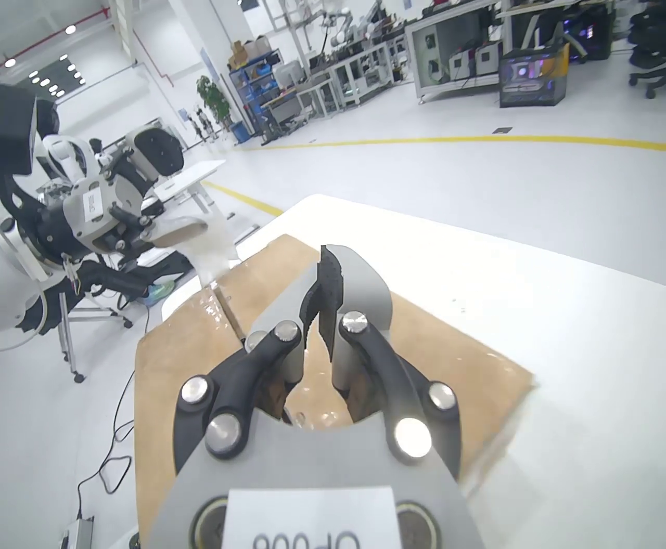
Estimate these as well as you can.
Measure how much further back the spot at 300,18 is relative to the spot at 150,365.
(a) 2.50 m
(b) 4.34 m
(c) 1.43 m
(b) 4.34 m
